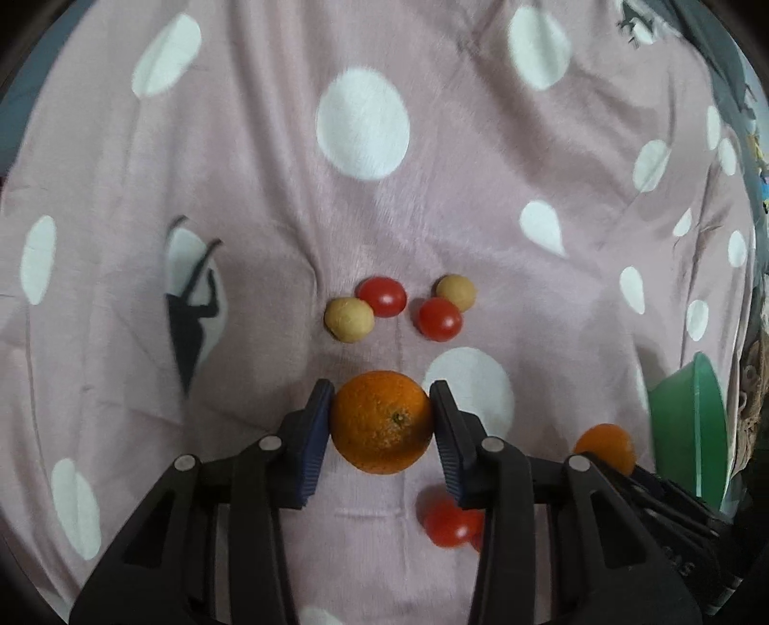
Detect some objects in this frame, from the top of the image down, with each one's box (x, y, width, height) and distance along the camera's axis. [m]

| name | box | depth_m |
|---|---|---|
| yellow round fruit | [436, 275, 41, 38] | 0.190 |
| red cherry tomato | [356, 276, 51, 42] | 0.174 |
| red cherry tomato | [418, 297, 45, 45] | 0.176 |
| yellow round fruit | [324, 298, 50, 45] | 0.158 |
| red cherry tomato | [423, 495, 61, 53] | 0.117 |

